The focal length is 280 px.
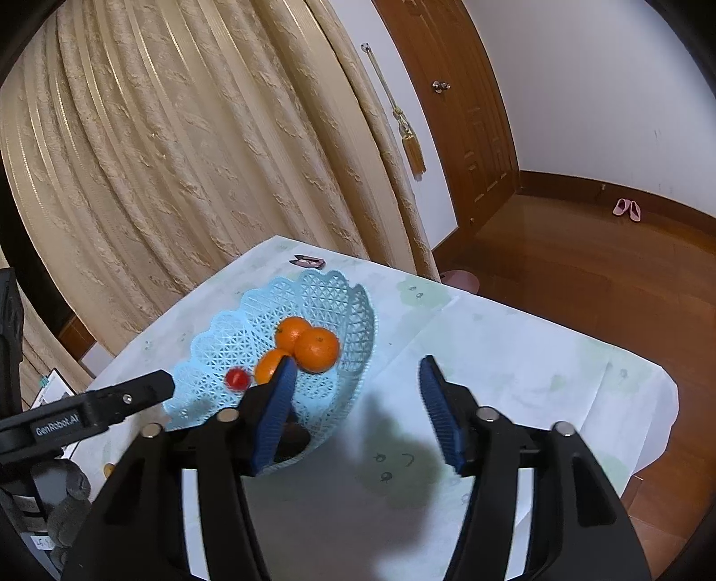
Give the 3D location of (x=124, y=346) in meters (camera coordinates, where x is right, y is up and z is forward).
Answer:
(-0.701, -0.164, 0.607)

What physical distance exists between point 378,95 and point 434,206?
62.6 cm

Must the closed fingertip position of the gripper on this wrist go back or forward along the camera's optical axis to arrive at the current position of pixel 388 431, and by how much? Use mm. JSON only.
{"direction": "forward", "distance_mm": 39}

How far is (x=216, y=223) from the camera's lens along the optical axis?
25.71 inches

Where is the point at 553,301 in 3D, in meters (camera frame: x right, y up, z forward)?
(0.906, -0.037, 1.022)

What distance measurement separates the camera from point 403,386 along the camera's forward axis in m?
0.193

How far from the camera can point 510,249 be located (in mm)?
1406

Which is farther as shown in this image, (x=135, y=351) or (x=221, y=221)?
(x=221, y=221)

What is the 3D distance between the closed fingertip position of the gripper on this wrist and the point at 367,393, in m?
0.082

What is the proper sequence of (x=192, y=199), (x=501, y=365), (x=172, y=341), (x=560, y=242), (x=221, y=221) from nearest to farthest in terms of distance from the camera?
(x=501, y=365)
(x=172, y=341)
(x=192, y=199)
(x=221, y=221)
(x=560, y=242)

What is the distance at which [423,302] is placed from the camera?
25.6 cm

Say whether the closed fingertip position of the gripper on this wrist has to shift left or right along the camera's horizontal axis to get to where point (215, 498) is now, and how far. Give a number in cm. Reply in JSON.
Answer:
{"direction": "left", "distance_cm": 3.3}

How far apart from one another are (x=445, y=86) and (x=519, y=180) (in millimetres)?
1180

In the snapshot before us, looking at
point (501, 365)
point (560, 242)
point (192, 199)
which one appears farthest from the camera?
point (560, 242)

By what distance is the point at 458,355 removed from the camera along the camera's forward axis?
19.6 cm

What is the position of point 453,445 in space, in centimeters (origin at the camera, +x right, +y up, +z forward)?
(3.0, -4.7, 7.2)

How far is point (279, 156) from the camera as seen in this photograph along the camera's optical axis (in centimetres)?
73.4

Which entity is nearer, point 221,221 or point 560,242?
point 221,221

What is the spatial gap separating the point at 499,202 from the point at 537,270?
0.752m

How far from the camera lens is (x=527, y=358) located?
0.546 ft

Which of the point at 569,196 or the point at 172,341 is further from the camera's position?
the point at 569,196

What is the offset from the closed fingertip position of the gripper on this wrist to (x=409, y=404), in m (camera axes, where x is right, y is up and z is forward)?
(0.037, -0.042, 0.050)

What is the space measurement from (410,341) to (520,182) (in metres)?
2.308

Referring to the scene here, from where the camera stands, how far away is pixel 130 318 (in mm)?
617

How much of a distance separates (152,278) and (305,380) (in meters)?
0.723

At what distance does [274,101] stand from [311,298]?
2.338 feet

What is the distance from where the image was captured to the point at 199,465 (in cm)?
5.3
